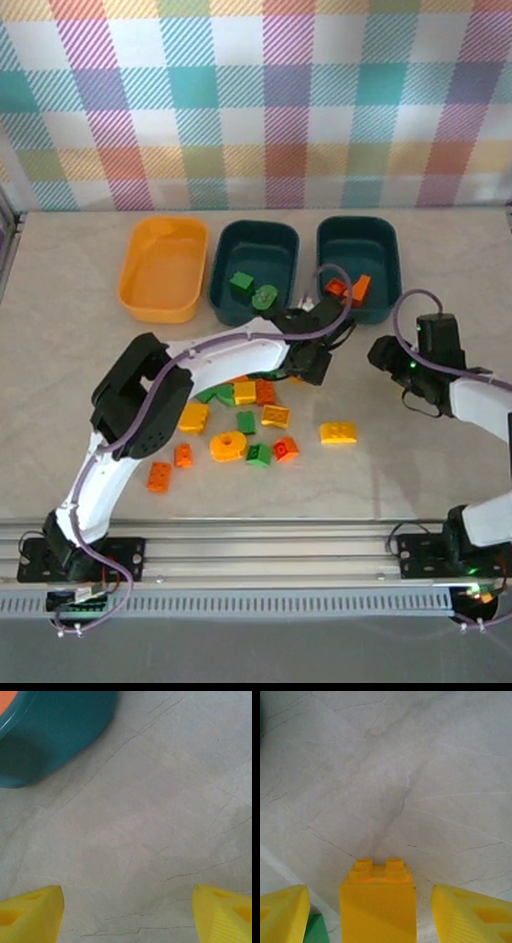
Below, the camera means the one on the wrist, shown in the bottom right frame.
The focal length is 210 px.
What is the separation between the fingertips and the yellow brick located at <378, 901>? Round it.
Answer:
about 0.01 m
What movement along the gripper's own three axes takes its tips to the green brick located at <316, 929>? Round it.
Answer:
0.03 m to the left, 0.03 m down, 0.00 m forward
